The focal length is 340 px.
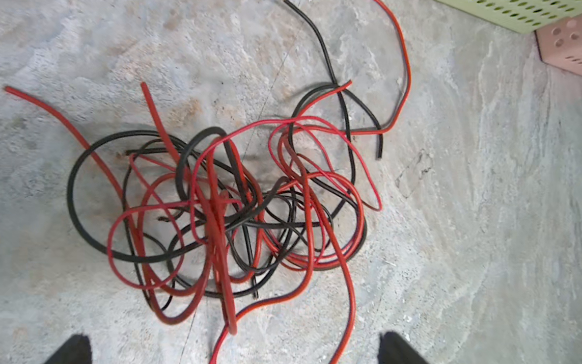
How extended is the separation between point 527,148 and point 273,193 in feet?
1.175

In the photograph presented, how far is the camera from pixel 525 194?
42.6cm

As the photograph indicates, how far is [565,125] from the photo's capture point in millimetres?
501

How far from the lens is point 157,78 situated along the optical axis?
8.50 inches

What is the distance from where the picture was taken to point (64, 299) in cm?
17.3

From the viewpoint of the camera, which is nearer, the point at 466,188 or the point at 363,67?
the point at 363,67

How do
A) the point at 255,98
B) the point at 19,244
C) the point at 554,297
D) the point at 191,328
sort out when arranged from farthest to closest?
the point at 554,297
the point at 255,98
the point at 191,328
the point at 19,244

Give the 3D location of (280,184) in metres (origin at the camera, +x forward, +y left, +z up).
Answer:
(0.227, 0.008, -0.001)

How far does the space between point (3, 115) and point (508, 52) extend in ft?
1.731

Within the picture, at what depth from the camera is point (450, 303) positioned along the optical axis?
1.094 feet

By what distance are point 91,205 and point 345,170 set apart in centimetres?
19.3

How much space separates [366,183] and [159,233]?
0.579ft

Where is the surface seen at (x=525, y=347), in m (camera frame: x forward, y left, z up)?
(0.379, -0.215, -0.143)

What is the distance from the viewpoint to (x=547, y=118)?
48.0 cm

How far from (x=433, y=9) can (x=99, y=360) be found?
0.431 meters

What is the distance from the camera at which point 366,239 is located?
294mm

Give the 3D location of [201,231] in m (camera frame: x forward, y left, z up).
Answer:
(0.218, 0.059, -0.030)

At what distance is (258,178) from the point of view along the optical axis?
24.8 cm

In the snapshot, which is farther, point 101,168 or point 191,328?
point 191,328

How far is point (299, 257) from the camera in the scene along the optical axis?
0.798 feet

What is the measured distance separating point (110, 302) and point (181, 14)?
0.185 metres

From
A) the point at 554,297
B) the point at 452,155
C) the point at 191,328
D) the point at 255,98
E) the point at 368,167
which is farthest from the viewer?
the point at 554,297

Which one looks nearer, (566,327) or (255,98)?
(255,98)
